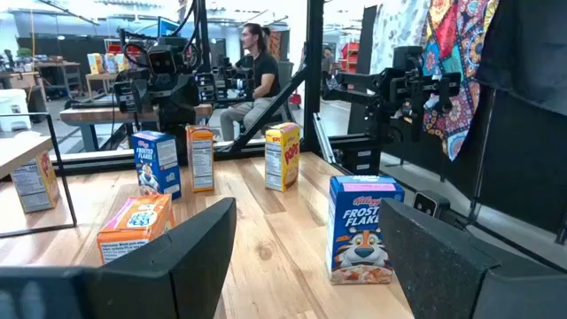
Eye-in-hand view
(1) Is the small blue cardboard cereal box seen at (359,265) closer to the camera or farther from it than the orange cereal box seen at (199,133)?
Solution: closer
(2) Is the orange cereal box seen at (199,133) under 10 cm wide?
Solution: yes
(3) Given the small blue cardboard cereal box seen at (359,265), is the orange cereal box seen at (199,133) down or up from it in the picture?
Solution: up
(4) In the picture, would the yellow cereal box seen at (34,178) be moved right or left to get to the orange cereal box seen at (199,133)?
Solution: right
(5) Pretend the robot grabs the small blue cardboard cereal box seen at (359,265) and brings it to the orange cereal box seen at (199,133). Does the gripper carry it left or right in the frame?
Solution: left
